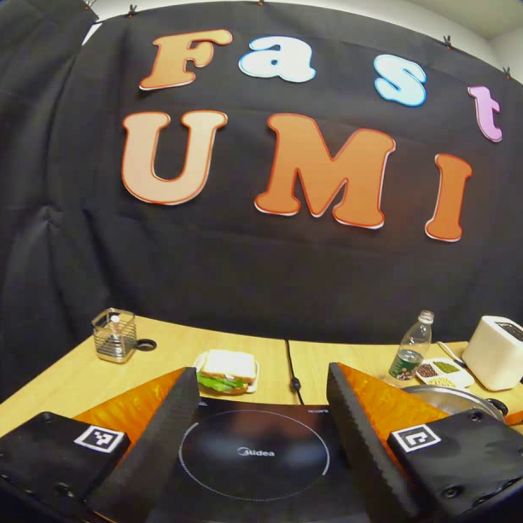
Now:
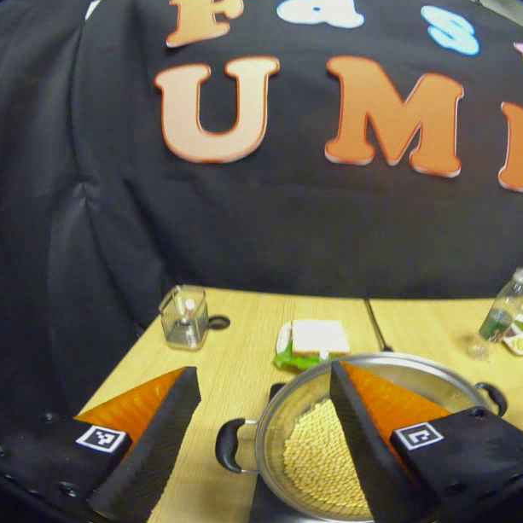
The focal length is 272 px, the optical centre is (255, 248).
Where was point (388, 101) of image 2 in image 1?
[318, 158]
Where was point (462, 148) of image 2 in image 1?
[387, 202]
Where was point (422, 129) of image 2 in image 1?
[348, 184]
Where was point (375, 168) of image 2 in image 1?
[300, 220]
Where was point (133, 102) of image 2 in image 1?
[103, 138]
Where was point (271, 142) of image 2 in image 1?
[211, 190]
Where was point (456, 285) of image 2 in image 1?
[380, 329]
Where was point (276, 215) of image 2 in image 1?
[207, 255]
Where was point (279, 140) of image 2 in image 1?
[219, 188]
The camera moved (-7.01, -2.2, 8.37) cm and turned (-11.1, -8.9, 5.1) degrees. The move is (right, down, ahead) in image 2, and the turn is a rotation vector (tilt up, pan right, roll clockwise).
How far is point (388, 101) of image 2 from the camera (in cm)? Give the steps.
In image 1: (318, 158)
Lens distortion: too large to triangulate
Estimated depth ≈ 47.5 cm
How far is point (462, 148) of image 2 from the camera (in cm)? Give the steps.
In image 1: (387, 202)
Lens distortion: too large to triangulate
Estimated depth ≈ 48.5 cm
